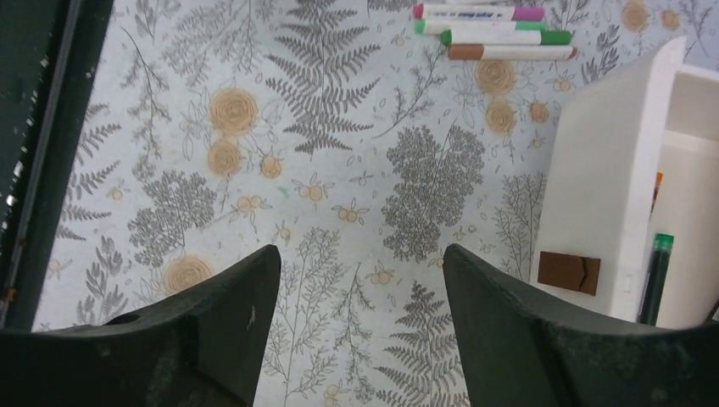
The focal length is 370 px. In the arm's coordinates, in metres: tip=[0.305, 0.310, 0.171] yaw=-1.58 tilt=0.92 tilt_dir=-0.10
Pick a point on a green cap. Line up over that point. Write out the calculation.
Green cap: pixel (553, 37)
Where the gripper would land: (338, 237)
Offset right in the image ≈ 0.196 m
Offset up in the image ≈ 0.183 m
Image right, in the arm's axes = (cos(yaw), sin(yaw)) = (cos(-1.58), sin(-1.58)) = (-0.009, -1.000)
Image up, in the arm's axes = (-sin(yaw), cos(yaw)) = (1.000, -0.009)
Move = offset right · image right + offset up · image up = 0.196 · (-0.009, -1.000) + 0.183 · (1.000, -0.009) = (0.181, -0.198) m
Target = tip + move = (0.305, 0.310) + (0.181, -0.198) = (0.486, 0.112) m
Distance to move = √(0.181² + (-0.198)²) = 0.268 m
Lined up before the move (within 0.02 m)? 0.268 ≥ 0.02, so no
